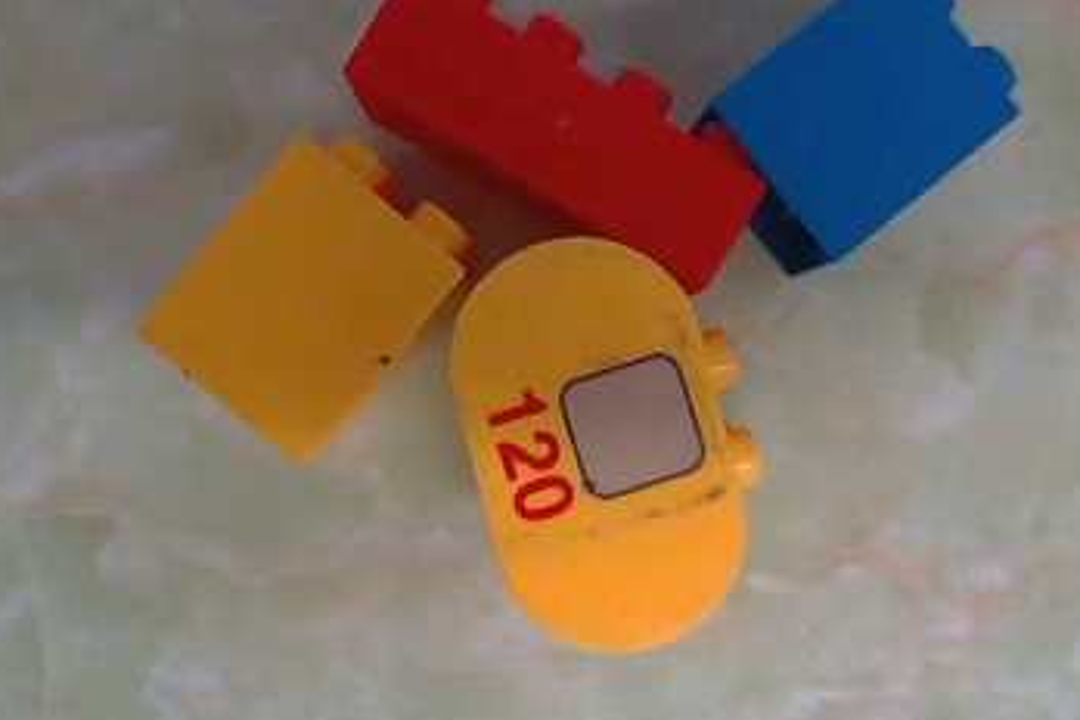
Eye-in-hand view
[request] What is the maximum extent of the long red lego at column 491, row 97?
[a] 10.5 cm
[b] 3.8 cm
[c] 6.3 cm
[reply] [c]
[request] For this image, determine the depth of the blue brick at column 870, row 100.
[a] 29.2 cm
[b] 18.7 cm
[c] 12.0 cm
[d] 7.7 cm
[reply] [b]
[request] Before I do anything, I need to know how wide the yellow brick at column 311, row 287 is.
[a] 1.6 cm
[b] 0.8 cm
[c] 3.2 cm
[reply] [c]
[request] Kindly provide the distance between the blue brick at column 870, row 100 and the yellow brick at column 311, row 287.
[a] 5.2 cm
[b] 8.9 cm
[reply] [b]
